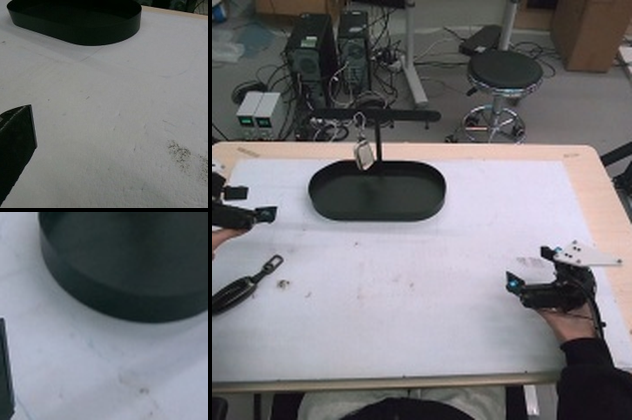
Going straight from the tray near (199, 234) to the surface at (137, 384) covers 15 cm.
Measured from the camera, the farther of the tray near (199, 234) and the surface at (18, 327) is the tray near (199, 234).
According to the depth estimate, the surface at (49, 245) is 25 cm from the camera.
